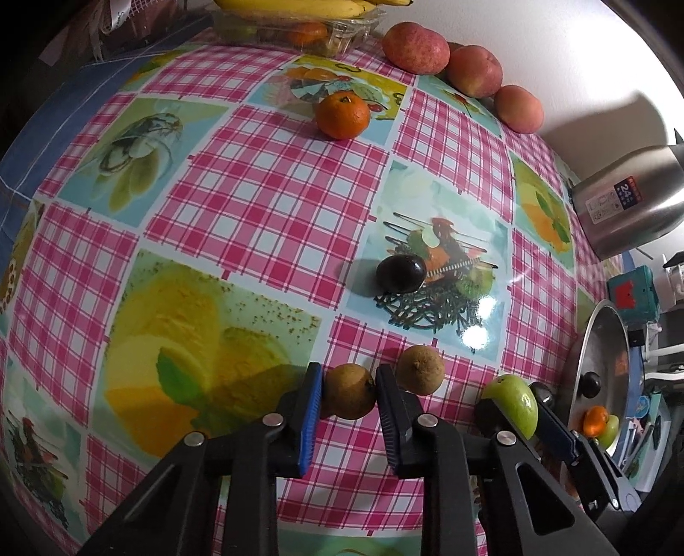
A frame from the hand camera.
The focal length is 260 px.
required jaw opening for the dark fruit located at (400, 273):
0.03 m
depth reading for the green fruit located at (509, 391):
0.12 m
